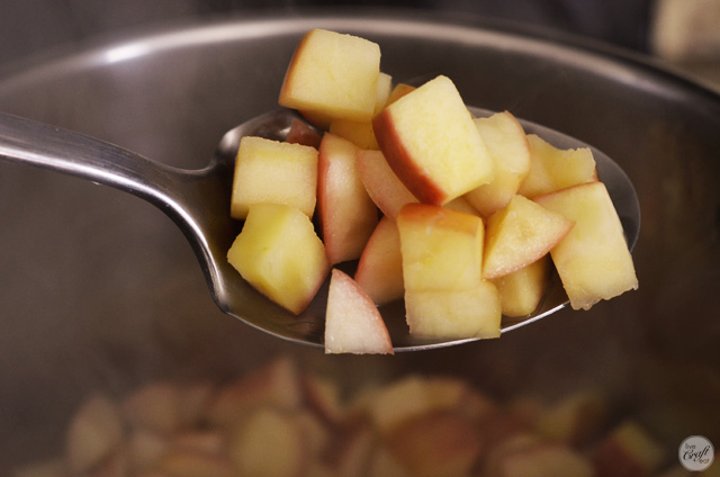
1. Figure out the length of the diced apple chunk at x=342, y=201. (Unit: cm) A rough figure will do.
3 centimetres
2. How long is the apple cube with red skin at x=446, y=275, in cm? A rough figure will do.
3 centimetres
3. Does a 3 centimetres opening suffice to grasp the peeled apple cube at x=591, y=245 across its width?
yep
